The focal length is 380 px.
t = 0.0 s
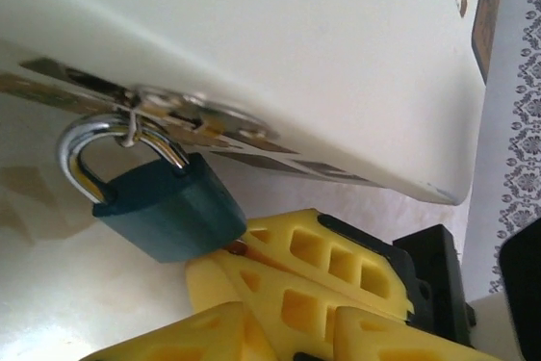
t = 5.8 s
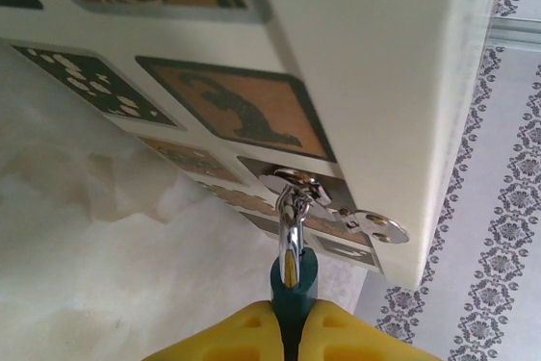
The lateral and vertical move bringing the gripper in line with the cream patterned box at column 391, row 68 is 1 cm to the right and 6 cm up.
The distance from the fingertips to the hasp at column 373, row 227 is 3 cm.
